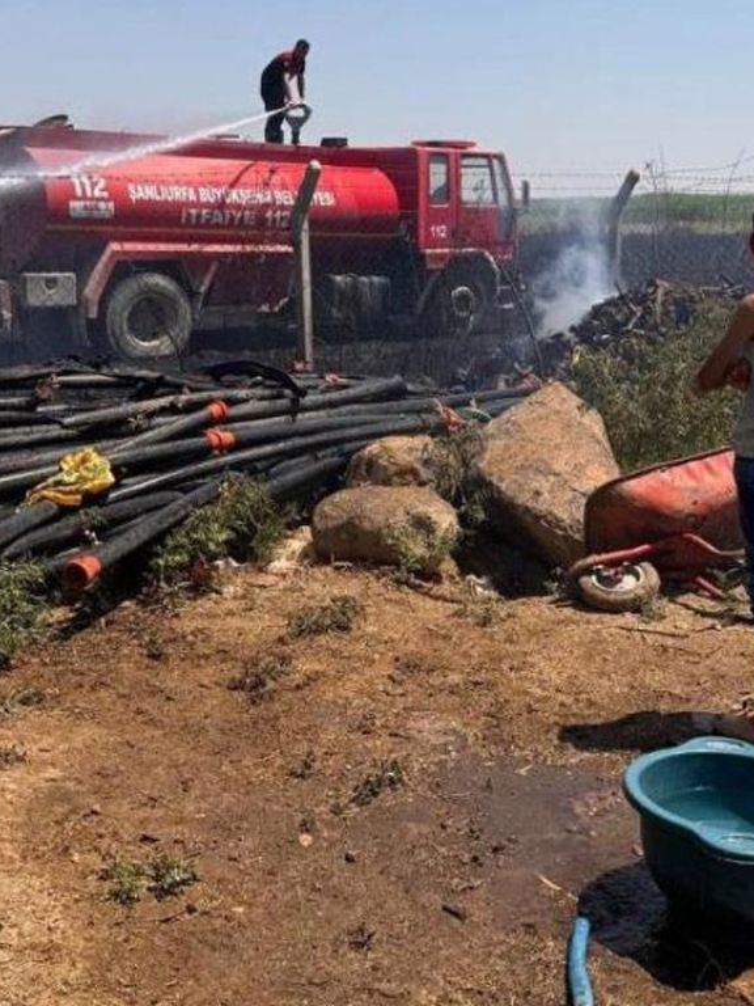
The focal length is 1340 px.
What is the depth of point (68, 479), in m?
6.129
